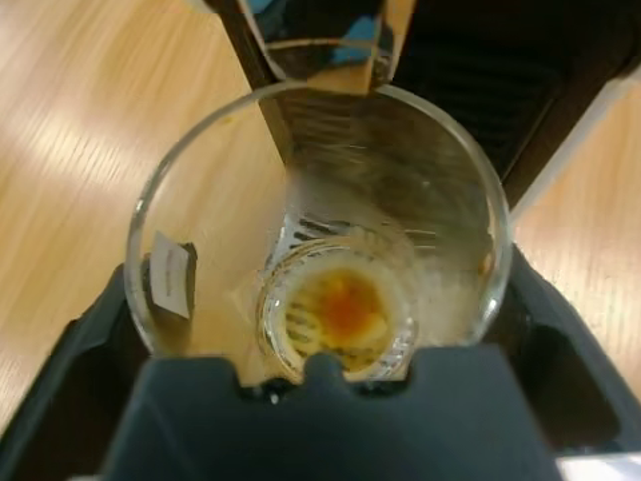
[request] Measure how far the spot at pixel (413, 26) and the spot at pixel (584, 165) are from each other. Report lengths in m. A rough figure will do. Just the number.
[reply] 0.15
[request] camera-to-spot at pixel (150, 313) minus camera-to-spot at pixel (230, 384), in m? A rough figure will do. Just the number.
[reply] 0.03
[request] How far apart are the spot at pixel (640, 340) and the spot at pixel (150, 313) in real space, point to point, in m? A rough figure will do. Just the number.
[reply] 0.19
[request] How far into the scene is the spot at pixel (183, 177), counting from the camera, in m? A rough figure will do. Just the number.
[reply] 0.09
